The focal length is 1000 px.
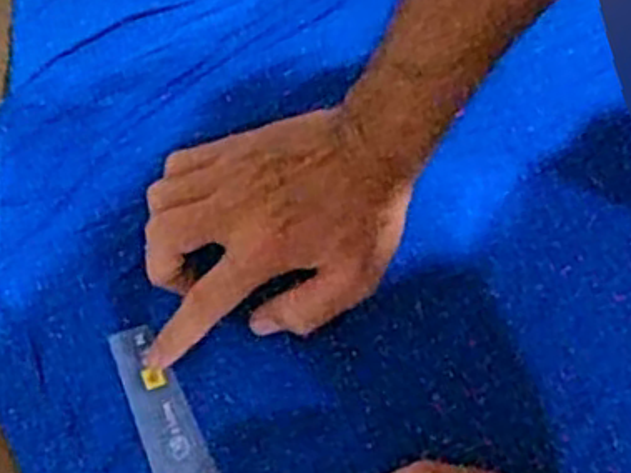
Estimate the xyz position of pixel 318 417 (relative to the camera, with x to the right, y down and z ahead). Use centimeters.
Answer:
(0.1, 9.4, 52.5)

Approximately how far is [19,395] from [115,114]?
16.3 centimetres

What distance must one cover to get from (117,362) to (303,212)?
127 millimetres

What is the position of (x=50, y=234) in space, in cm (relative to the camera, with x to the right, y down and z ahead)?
(-14.4, -0.1, 53.4)

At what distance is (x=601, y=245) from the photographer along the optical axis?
0.56 metres

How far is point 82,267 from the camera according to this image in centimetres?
53.1

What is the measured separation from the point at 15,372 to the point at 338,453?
174mm

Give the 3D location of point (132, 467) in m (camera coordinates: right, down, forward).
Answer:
(-0.095, 0.119, 0.512)

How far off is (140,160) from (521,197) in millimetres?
212

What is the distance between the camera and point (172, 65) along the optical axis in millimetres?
565

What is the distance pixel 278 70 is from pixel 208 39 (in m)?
0.04

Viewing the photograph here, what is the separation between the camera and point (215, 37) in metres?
0.57

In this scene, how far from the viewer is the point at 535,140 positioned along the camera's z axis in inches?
21.99

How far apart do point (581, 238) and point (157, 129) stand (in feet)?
0.80

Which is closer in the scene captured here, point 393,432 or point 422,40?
point 422,40

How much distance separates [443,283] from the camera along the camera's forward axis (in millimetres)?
551

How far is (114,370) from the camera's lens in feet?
1.71

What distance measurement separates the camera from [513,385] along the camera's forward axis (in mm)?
537

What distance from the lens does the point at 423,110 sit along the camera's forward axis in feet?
1.61
